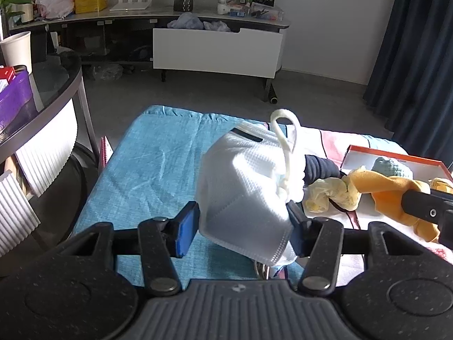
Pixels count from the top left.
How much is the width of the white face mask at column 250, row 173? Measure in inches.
Roughly 2.5 in.
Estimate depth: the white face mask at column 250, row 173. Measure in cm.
Looks like 14.0 cm.
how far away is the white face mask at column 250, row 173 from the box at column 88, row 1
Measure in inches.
Somewhere around 61.7 in.
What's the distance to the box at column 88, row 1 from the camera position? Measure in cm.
Close to 111.6 cm.
